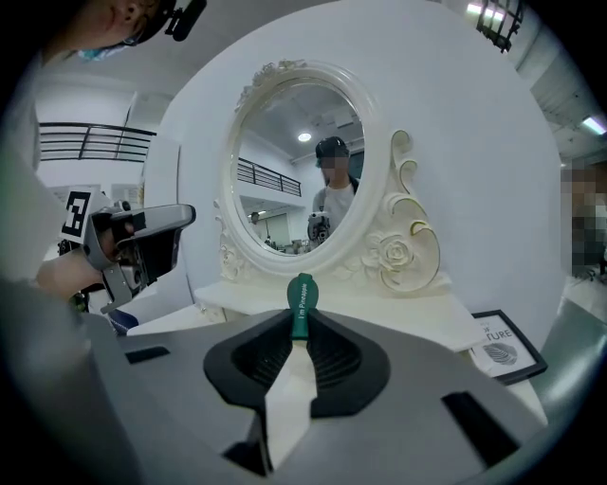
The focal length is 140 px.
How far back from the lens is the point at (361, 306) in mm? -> That's 252 millimeters.
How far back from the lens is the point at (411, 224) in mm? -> That's 226 millimeters.
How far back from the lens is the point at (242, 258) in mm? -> That's 457 millimeters.
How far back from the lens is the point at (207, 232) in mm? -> That's 639 millimeters.
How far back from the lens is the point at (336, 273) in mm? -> That's 307 millimeters.
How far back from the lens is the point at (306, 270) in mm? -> That's 329 millimeters.
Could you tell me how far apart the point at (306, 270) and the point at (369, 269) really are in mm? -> I get 138 millimeters.
